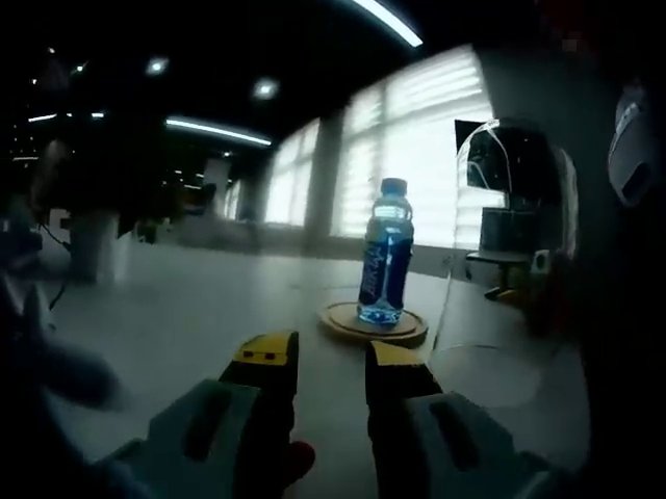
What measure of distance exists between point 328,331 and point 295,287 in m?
0.256

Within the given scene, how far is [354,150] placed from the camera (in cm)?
233.3

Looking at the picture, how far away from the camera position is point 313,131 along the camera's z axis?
10.312 ft

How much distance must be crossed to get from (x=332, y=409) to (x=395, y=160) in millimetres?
1999

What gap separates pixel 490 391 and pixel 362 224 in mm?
2003

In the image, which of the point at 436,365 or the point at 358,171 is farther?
the point at 358,171

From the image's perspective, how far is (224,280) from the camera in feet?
1.535

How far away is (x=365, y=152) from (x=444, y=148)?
3.032ft

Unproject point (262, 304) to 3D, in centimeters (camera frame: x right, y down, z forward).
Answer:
(-13.2, 10.8, 35.5)

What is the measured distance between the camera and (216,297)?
337 millimetres

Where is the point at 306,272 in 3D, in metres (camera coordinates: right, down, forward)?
(-0.114, 0.109, 0.761)

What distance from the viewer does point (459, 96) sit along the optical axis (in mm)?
1322

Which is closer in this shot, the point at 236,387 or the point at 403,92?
the point at 236,387

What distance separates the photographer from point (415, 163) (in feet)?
5.534

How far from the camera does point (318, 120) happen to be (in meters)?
3.081

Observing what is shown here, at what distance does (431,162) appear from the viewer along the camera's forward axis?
156.9cm

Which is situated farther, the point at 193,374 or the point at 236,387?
the point at 193,374
